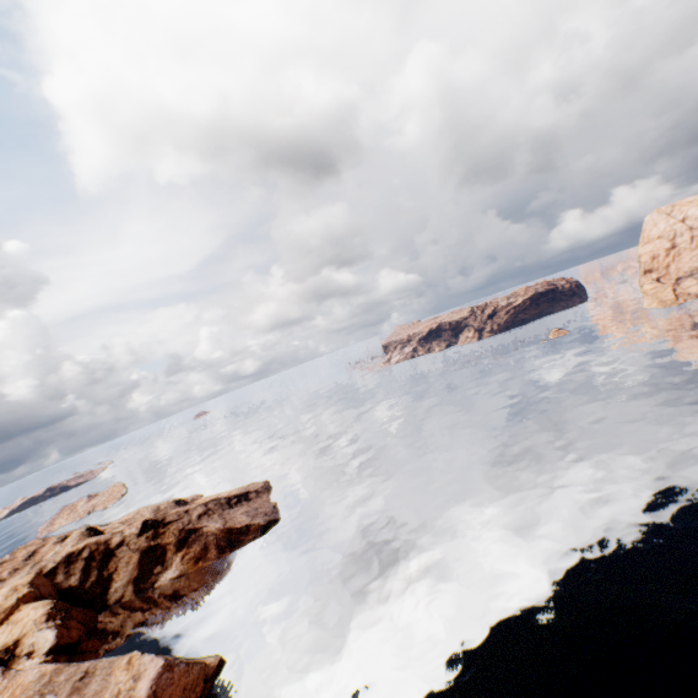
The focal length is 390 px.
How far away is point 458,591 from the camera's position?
1484 inches

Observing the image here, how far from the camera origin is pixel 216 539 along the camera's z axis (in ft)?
211

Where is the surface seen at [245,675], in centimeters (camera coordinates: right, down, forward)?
(-1008, 3217, 3742)

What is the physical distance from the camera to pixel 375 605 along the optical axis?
4004cm

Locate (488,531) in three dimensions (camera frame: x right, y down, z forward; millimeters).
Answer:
(16495, 21714, 44872)

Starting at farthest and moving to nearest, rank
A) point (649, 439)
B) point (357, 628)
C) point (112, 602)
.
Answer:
point (112, 602) → point (649, 439) → point (357, 628)

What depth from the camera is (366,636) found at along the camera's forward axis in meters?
36.6

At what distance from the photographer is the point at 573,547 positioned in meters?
37.7

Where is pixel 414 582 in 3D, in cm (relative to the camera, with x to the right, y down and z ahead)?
(709, 2549, 4137)

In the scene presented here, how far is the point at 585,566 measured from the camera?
3499 cm

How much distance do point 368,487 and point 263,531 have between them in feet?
63.5

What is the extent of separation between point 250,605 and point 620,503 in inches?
1772

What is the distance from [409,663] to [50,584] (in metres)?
59.6

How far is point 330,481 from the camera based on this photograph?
3069 inches

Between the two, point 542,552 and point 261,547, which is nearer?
point 542,552

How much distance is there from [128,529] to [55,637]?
19.0 m

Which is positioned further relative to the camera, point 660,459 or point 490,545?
point 660,459

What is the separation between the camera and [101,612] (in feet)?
198

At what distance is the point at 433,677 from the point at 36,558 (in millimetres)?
82112

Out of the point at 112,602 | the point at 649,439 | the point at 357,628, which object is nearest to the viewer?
the point at 357,628

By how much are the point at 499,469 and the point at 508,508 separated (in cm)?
1064

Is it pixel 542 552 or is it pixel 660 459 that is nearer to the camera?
pixel 542 552

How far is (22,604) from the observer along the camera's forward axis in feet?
177
